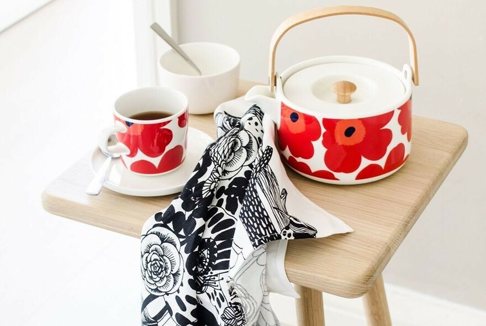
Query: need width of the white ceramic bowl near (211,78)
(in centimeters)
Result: 9.5 cm
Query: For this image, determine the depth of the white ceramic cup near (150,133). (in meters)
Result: 1.066 m
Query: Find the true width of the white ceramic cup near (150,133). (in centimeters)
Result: 8.2 cm
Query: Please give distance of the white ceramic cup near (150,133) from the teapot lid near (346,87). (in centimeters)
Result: 21.0 cm
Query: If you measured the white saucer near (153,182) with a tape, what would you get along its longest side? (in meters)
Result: 0.125 m
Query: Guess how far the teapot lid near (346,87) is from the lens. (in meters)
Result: 1.062 m
